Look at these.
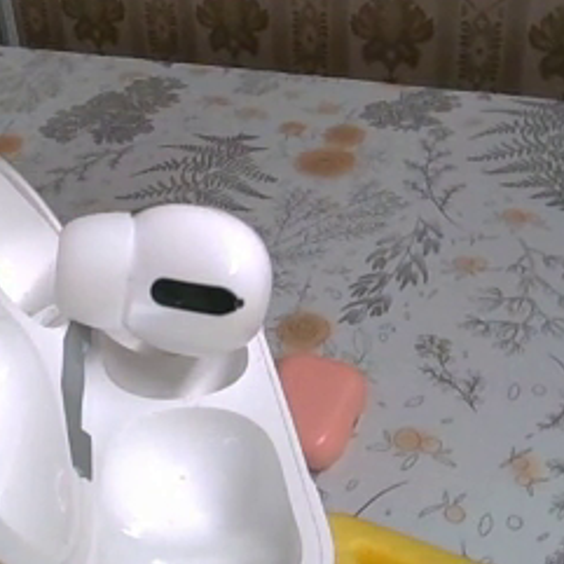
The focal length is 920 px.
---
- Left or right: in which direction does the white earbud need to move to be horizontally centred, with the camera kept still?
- right
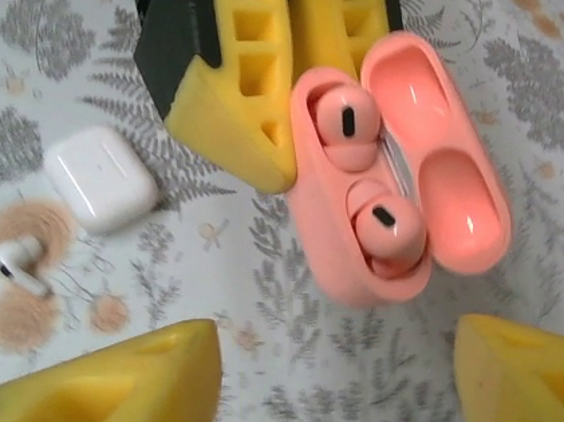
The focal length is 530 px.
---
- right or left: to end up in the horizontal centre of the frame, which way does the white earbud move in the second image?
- right
